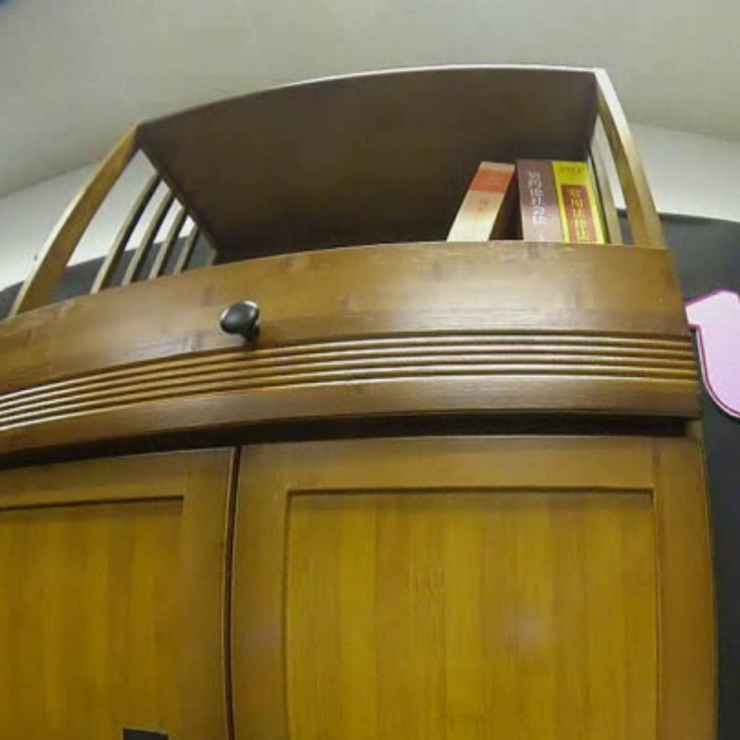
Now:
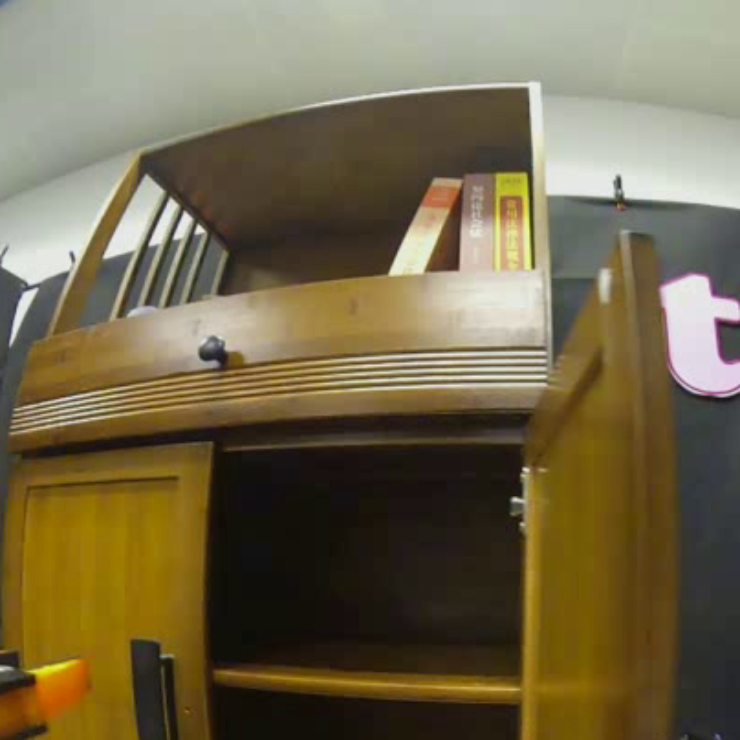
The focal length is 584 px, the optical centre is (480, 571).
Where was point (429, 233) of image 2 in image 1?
[483, 218]
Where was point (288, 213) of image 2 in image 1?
[292, 205]
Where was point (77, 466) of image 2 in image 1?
[43, 481]
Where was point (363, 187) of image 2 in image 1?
[381, 180]
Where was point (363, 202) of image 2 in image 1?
[378, 197]
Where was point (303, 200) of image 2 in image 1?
[311, 190]
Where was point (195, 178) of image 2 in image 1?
[193, 157]
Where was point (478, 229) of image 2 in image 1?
[541, 217]
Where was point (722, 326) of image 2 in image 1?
out of view
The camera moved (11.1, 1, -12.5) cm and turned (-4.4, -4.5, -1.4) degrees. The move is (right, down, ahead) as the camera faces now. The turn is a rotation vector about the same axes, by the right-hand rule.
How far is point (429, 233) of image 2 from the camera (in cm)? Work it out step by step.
Same point in image 1: (483, 218)
Lens distortion: too large to triangulate
Depth ≈ 60.0 cm
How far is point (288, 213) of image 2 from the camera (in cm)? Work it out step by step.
Same point in image 1: (292, 205)
Lens distortion: too large to triangulate
Depth ≈ 77.2 cm
